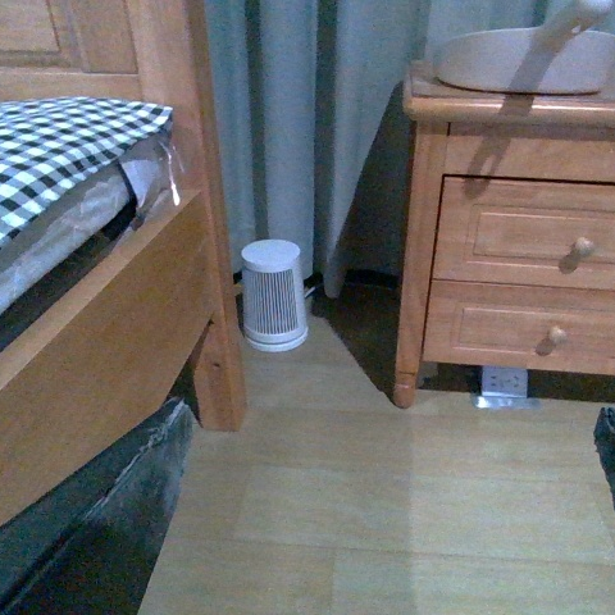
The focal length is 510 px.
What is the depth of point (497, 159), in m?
0.630
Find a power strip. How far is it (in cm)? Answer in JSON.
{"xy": [501, 385], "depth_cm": 89.8}
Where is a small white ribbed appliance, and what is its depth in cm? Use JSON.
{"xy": [274, 294], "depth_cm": 91.6}
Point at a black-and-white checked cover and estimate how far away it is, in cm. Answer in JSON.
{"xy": [16, 165], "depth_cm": 34.4}
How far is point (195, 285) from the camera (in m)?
0.563
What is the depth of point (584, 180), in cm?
62.9
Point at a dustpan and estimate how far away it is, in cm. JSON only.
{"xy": [527, 58], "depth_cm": 57.9}
